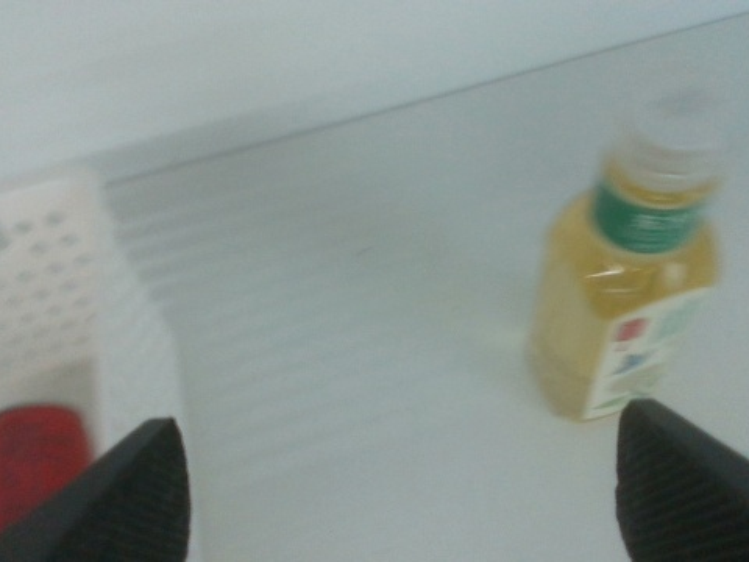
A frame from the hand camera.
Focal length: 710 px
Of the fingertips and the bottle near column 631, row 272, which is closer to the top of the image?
The bottle near column 631, row 272
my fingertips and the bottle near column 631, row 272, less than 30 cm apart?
Yes
